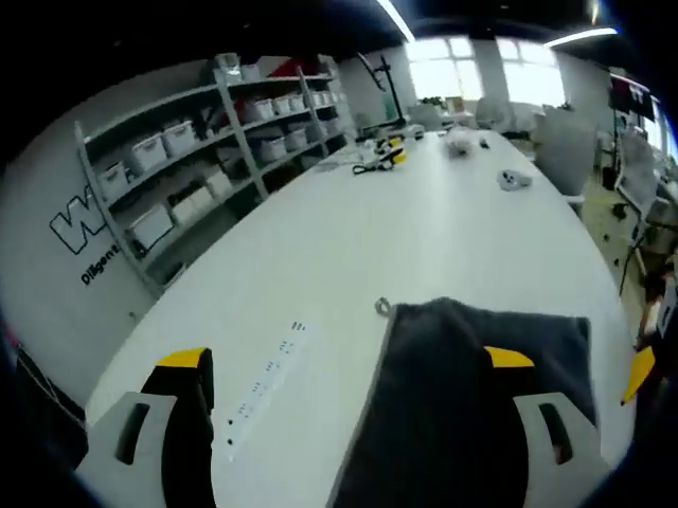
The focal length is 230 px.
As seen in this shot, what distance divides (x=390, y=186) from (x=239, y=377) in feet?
2.252

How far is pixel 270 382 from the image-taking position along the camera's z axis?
28.0 centimetres

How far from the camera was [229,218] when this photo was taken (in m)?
2.523

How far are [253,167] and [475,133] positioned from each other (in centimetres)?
205.6

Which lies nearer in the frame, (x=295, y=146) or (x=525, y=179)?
(x=525, y=179)

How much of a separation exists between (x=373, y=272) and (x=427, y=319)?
158 millimetres

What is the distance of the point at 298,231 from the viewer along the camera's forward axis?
0.643m

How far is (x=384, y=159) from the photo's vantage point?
885mm

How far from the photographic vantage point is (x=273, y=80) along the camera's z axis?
7.090 ft

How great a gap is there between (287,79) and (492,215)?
3198 mm

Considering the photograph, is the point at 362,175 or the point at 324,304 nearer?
the point at 324,304

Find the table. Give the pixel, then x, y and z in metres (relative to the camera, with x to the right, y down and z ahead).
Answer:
[350,242], at (0.016, -0.024, 0.515)

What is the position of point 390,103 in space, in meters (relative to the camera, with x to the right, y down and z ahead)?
(0.412, -1.304, 1.611)

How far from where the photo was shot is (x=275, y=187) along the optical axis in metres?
2.820

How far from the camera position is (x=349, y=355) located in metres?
0.291

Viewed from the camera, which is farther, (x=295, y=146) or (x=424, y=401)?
(x=295, y=146)

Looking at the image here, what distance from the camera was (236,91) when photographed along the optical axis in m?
1.934

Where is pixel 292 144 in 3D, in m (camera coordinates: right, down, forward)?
(-0.703, -1.529, 2.851)
